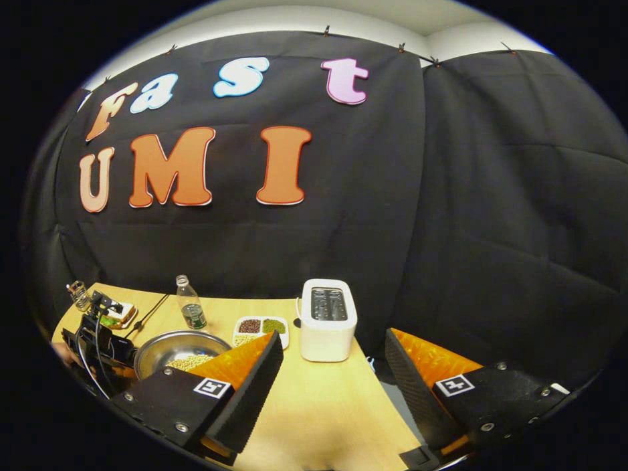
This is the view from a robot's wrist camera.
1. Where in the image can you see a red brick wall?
I don't see the red brick wall anywhere in the frame.
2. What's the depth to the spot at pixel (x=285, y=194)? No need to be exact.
721 mm
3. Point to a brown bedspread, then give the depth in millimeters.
This photo doesn't show any brown bedspread.
